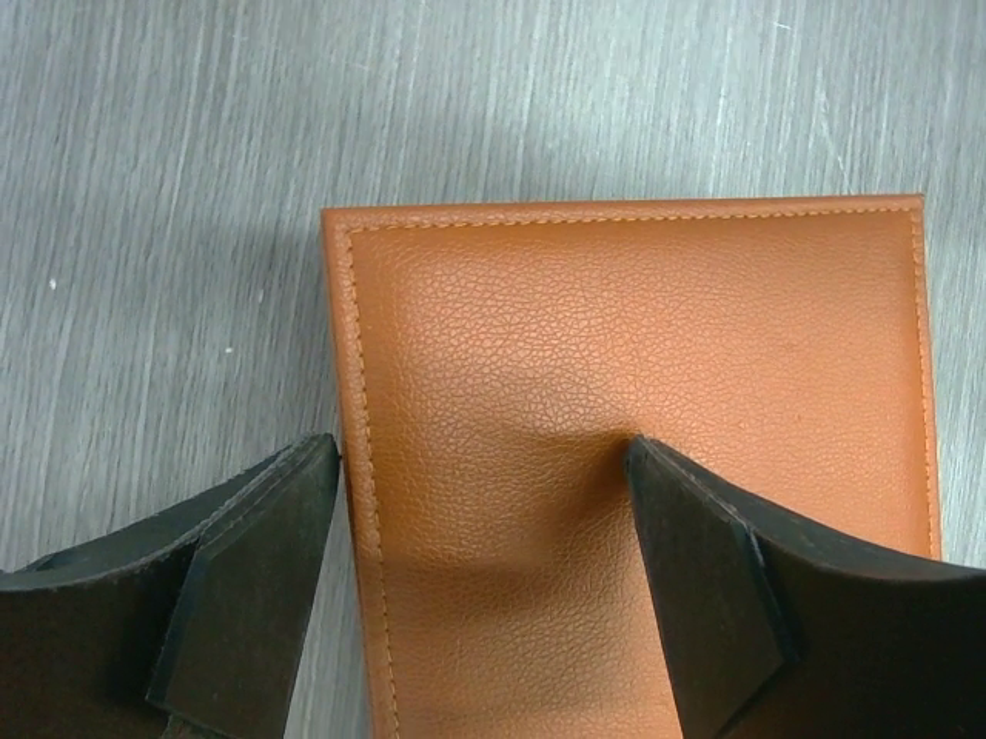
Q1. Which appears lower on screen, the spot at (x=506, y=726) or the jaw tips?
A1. the spot at (x=506, y=726)

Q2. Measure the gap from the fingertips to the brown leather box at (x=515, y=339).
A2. 0.03m

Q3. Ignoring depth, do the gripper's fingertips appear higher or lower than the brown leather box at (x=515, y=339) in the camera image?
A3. lower

